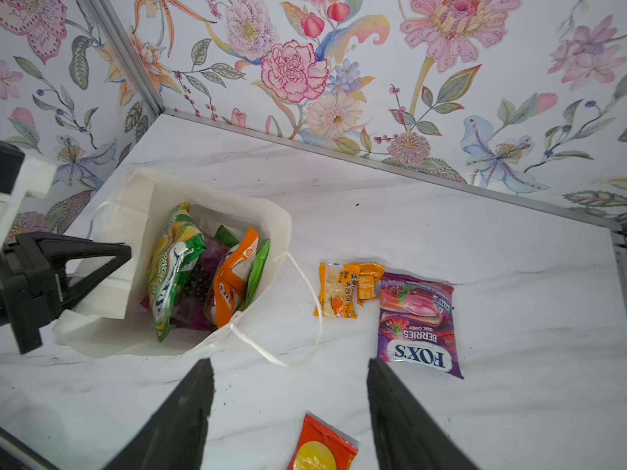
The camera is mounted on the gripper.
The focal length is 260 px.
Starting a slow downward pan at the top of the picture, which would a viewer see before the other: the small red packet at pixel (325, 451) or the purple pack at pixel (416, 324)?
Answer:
the purple pack
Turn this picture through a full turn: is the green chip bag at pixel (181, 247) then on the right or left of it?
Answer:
left
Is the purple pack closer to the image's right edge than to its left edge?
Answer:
yes
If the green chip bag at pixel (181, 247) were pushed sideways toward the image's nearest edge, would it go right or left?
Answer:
left
